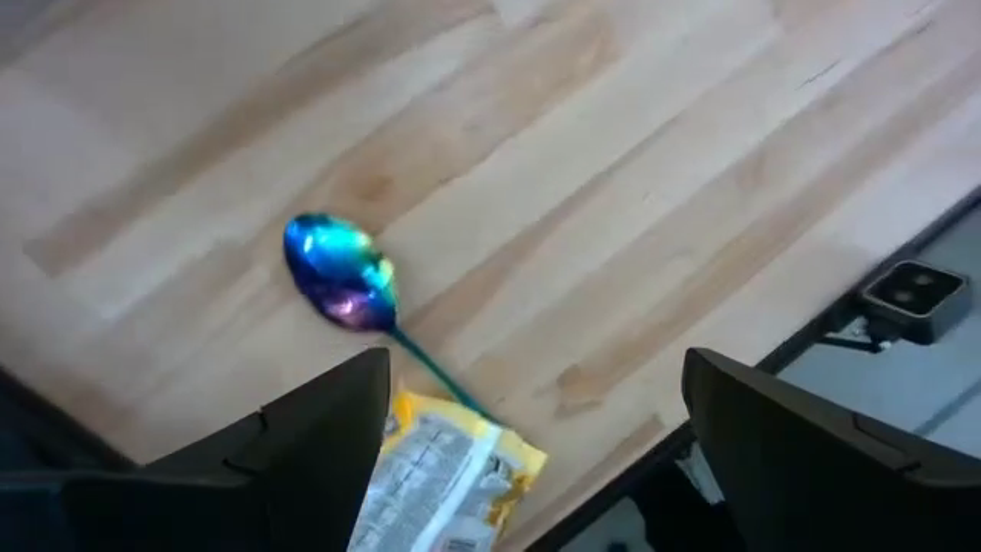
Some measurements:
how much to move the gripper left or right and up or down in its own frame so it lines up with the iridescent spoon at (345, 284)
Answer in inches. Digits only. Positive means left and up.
(3.2, -1.1)
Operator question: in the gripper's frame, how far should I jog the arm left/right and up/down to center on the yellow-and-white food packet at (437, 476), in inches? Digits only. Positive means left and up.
(1.6, -5.2)
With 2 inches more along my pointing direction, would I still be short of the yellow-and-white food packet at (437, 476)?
Yep.
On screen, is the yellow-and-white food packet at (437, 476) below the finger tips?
Yep.
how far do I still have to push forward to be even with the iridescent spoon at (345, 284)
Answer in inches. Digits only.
5.0
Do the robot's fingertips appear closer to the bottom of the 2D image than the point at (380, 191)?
Yep.
